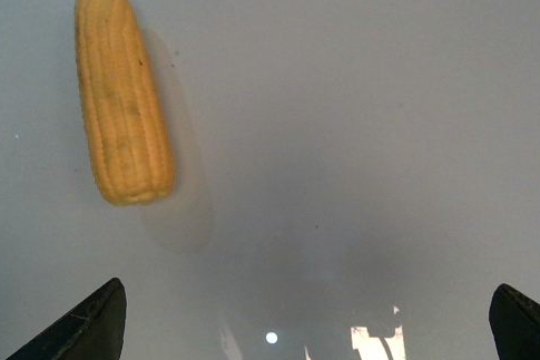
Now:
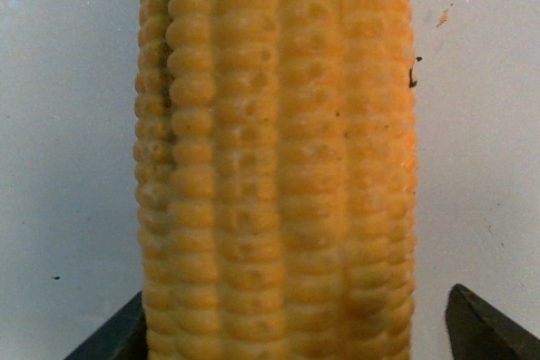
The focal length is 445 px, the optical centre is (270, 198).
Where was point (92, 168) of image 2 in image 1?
[81, 132]
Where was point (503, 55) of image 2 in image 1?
[196, 55]
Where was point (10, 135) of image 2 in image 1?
[54, 130]
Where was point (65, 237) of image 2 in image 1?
[76, 157]
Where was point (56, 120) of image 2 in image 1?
[67, 121]
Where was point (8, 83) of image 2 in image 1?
[52, 115]
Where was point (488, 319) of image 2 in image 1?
on the gripper
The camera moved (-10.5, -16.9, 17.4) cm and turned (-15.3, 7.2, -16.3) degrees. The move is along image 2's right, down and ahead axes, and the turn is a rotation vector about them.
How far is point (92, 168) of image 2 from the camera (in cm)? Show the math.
Match in image 1: (81, 132)
Lens distortion: small
With the camera's turn undone = (81, 132) rotated by (15.3, -7.2, 16.3) degrees = (38, -76)
Shift in y = -76 - 168 = -244 px
Pixels from centre = -76 - 198 = -274 px
Depth = (focal length * move down - pixels from centre * move ahead) / shift = (445 * (-16.9) - (-274) * 17.4) / (-244) = (-7520.5 - (-4767.6)) / (-244) = -2752.9 / (-244) = 11.3 cm
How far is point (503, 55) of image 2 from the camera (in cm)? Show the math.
Match in image 1: (196, 55)
Lens distortion: small
With the camera's turn undone = (196, 55) rotated by (15.3, -7.2, 16.3) degrees = (192, -124)
Shift in x = 192 - 503 = -311 px
Pixels from centre = 192 - 270 = -78 px
Depth = (focal length * move right - pixels from centre * move ahead) / shift = (445 * (-10.5) - (-78) * 17.4) / (-311) = (-4672.5 - (-1357.2)) / (-311) = -3315.3 / (-311) = 10.7 cm
